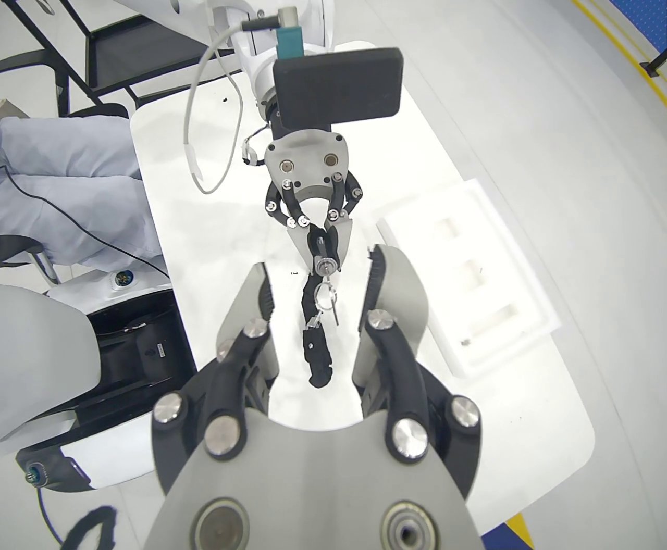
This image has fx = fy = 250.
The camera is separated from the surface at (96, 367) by 0.400 meters.
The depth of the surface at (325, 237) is 0.239 meters.
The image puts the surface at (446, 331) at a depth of 0.394 meters.
